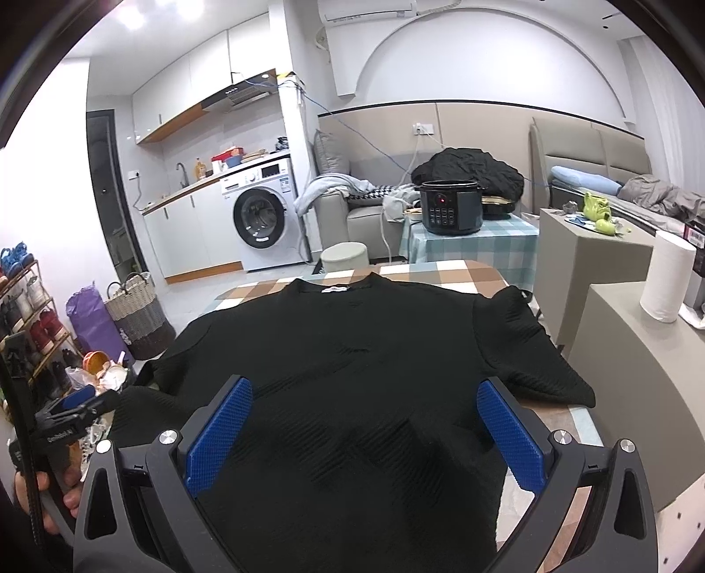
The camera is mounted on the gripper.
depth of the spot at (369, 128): 2.31m
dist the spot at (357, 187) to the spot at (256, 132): 1.51m
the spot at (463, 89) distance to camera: 2.03m
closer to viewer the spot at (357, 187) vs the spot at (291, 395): the spot at (291, 395)
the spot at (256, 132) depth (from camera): 2.29m
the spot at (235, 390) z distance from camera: 0.10m
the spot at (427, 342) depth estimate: 0.35m
